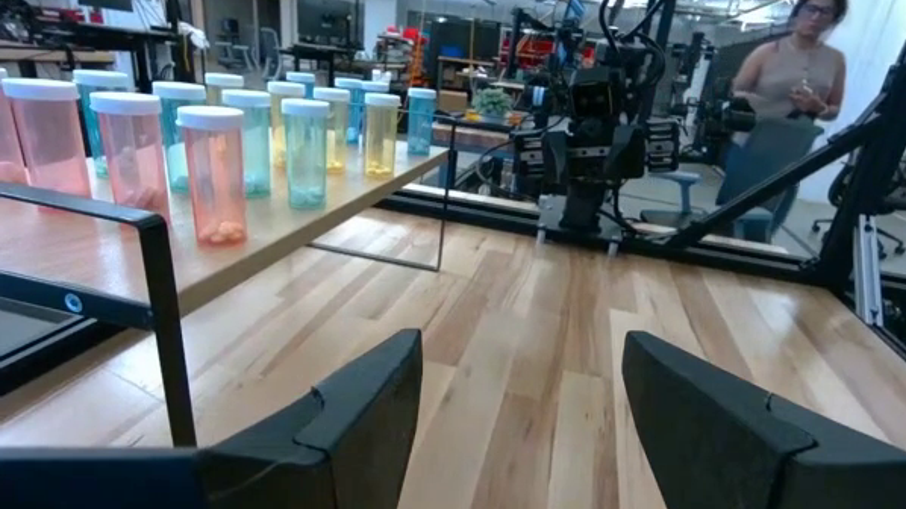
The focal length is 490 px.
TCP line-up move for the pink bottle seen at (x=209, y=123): left: 5.0 inches, then up: 1.7 inches
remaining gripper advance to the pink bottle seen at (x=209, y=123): 4.6 inches
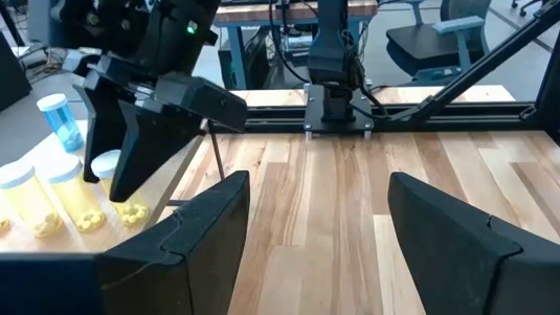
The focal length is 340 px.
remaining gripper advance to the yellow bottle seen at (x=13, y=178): 4.9 inches
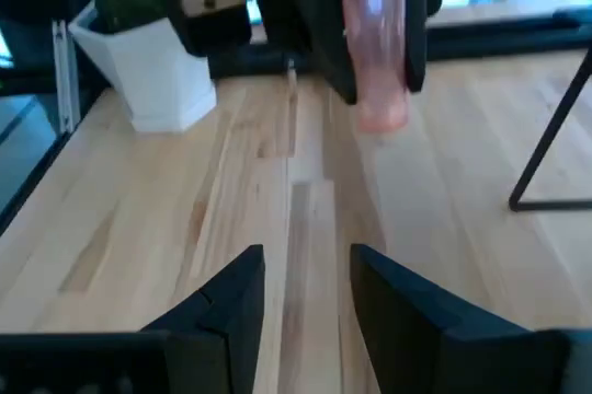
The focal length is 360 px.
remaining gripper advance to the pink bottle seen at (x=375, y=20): 2.1 inches
